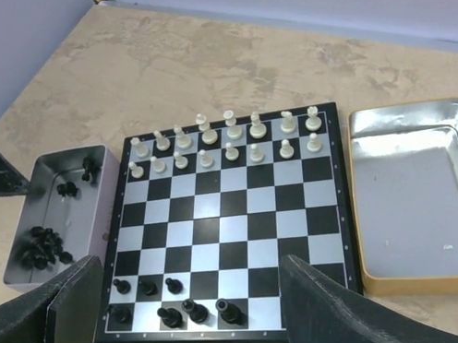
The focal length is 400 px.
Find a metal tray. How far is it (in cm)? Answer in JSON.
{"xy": [432, 224], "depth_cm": 39.5}
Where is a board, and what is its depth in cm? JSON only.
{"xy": [207, 224], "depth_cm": 45.8}
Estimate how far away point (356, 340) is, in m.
0.08
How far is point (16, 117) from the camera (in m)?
0.69
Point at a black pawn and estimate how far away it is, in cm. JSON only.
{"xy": [193, 308], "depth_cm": 39.9}
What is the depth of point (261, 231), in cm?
43.3
